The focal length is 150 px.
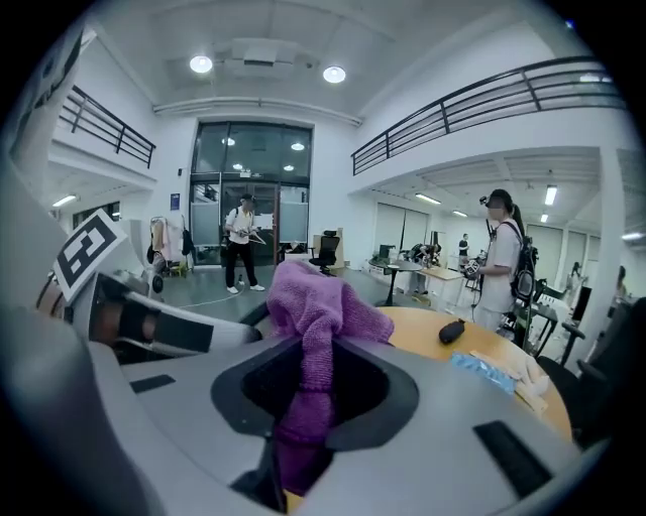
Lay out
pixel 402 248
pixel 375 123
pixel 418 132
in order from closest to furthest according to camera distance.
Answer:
pixel 418 132, pixel 375 123, pixel 402 248

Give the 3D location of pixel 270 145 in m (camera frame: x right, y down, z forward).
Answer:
(-1.426, -3.345, 3.692)

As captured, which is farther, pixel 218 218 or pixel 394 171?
pixel 218 218

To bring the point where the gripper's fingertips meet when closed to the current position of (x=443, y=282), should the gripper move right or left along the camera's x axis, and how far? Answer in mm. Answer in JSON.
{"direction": "right", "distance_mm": 2185}

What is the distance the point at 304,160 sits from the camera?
4.126 metres

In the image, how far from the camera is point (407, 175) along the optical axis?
2.543 m

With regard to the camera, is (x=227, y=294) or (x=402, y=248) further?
(x=402, y=248)

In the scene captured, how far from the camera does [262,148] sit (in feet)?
11.989

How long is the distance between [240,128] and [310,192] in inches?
114.07

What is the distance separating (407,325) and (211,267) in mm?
4788

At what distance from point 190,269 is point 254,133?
4264 mm

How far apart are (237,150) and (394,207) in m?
5.496

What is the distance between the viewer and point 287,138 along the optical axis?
3.781 m

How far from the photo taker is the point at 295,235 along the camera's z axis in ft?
14.901

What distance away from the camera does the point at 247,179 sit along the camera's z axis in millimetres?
3745

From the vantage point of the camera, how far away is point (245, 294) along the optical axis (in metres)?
2.506

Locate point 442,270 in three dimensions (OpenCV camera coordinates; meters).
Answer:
(2.671, 0.221, 2.760)

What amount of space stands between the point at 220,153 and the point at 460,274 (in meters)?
6.656

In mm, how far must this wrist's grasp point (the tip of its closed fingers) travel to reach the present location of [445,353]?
615

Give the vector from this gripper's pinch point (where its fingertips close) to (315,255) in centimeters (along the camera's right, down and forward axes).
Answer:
(-9.2, -18.3, 391.5)

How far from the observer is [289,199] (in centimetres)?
426.3

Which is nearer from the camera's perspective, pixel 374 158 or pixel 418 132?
pixel 418 132

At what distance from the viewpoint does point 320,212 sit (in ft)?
14.418

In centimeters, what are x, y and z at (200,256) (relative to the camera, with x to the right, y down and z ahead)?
(-341.3, -11.4, 372.9)

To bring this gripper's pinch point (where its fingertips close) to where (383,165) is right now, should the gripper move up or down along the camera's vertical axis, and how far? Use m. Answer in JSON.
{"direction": "up", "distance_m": 2.187}

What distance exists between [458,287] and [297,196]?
15.534 feet

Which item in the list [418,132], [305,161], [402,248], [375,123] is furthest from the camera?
[402,248]
